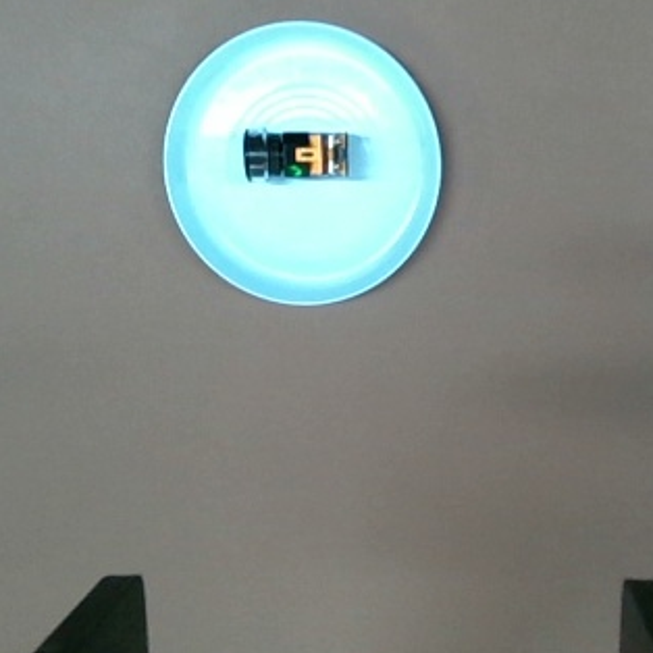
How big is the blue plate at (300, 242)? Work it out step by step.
Actual size ~ 18.6 cm
Edges: (302, 21), (302, 304)
Size in the image = 304 - 21 = 283 px
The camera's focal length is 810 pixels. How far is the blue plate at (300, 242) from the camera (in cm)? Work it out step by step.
Distance = focal length * actual size / size in the image = 810 * 18.6 / 283 = 53.2 cm
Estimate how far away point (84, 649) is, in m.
0.12
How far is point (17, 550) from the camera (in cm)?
61.3
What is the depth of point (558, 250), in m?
0.56
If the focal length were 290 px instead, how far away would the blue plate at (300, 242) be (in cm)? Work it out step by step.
Distance = focal length * actual size / size in the image = 290 * 18.6 / 283 = 19.1 cm
